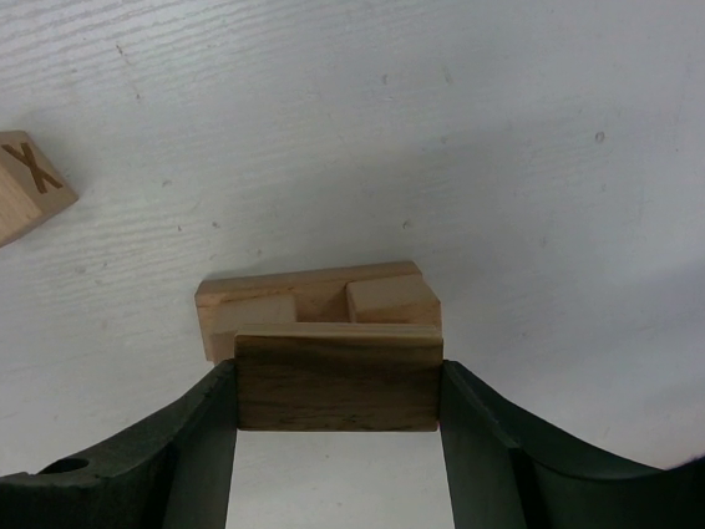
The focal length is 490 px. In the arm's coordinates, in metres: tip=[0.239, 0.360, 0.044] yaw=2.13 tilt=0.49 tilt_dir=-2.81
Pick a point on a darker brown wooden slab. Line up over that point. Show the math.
Darker brown wooden slab: pixel (338, 380)
Where the gripper would land: (342, 350)
Error right in the image ~ -0.004 m
Error up in the image ~ 0.001 m
Image right, in the arm's axes = (cos(yaw), sin(yaw)) = (cos(2.13), sin(2.13)) = (-0.531, 0.848)
Image up, in the arm's axes = (-sin(yaw), cos(yaw)) = (-0.848, -0.531)
Move = error right * image right + error up * image up = -0.004 * (-0.531, 0.848) + 0.001 * (-0.848, -0.531) = (0.001, -0.004) m
Goal = tip + move = (0.239, 0.360) + (0.001, -0.004) = (0.240, 0.356) m
Length of the move = sqrt(0.001**2 + (-0.004)**2) = 0.004 m
Lined up before moving (within 0.02 m)? 0.004 < 0.02, so yes
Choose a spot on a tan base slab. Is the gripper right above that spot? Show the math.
Tan base slab: pixel (228, 290)
Where the gripper would land: (342, 350)
Error right in the image ~ -0.039 m
Error up in the image ~ 0.002 m
Image right, in the arm's axes = (cos(yaw), sin(yaw)) = (cos(2.13), sin(2.13)) = (-0.531, 0.848)
Image up, in the arm's axes = (-sin(yaw), cos(yaw)) = (-0.848, -0.531)
Move = error right * image right + error up * image up = -0.039 * (-0.531, 0.848) + 0.002 * (-0.848, -0.531) = (0.019, -0.034) m
Goal = tip + move = (0.239, 0.360) + (0.019, -0.034) = (0.258, 0.326) m
Length of the move = sqrt(0.019**2 + (-0.034)**2) = 0.039 m
Lined up (within 0.02 m)? 0.039 >= 0.02, so no
